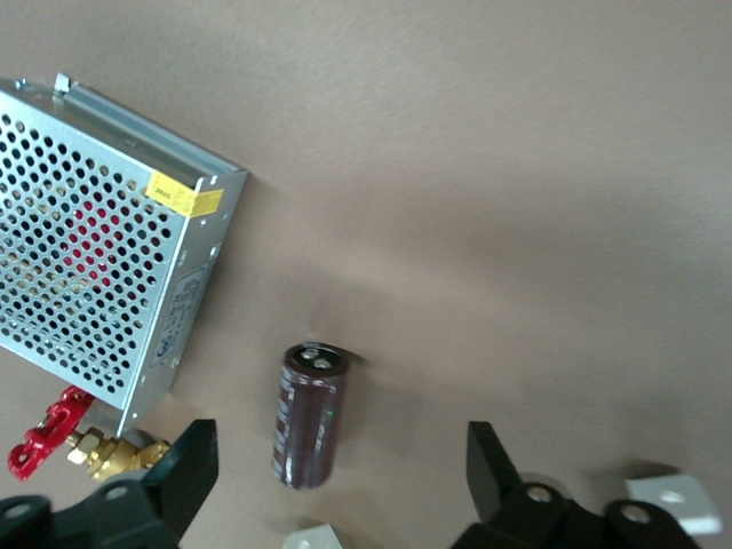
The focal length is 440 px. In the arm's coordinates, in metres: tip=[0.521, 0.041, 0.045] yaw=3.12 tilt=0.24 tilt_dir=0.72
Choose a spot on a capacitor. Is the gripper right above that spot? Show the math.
Capacitor: pixel (313, 366)
Going straight down, the gripper lands at: (367, 382)
Error right in the image: about -0.020 m
Error up in the image: about 0.016 m
Image right, in the arm's axes = (cos(yaw), sin(yaw)) = (cos(3.12), sin(3.12)) = (-1.000, 0.022)
Image up, in the arm's axes = (-sin(yaw), cos(yaw)) = (-0.022, -1.000)
Move = error right * image right + error up * image up = -0.020 * (-1.000, 0.022) + 0.016 * (-0.022, -1.000) = (0.020, -0.016) m
New position = tip + move = (0.521, 0.041) + (0.020, -0.016) = (0.541, 0.025) m
Distance to move = sqrt(0.020^2 + (-0.016)^2) = 0.026 m
Lined up (within 0.02 m)? 0.026 >= 0.02, so no
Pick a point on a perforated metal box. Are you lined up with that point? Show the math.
Perforated metal box: pixel (105, 262)
Going straight down, the gripper lands at: (367, 382)
Error right in the image: about -0.097 m
Error up in the image: about 0.066 m
Image right, in the arm's axes = (cos(yaw), sin(yaw)) = (cos(3.12), sin(3.12)) = (-1.000, 0.022)
Image up, in the arm's axes = (-sin(yaw), cos(yaw)) = (-0.022, -1.000)
Move = error right * image right + error up * image up = -0.097 * (-1.000, 0.022) + 0.066 * (-0.022, -1.000) = (0.096, -0.068) m
New position = tip + move = (0.521, 0.041) + (0.096, -0.068) = (0.617, -0.027) m
Distance to move = sqrt(0.096^2 + (-0.068)^2) = 0.118 m
Lined up (within 0.02 m)? 0.118 >= 0.02, so no
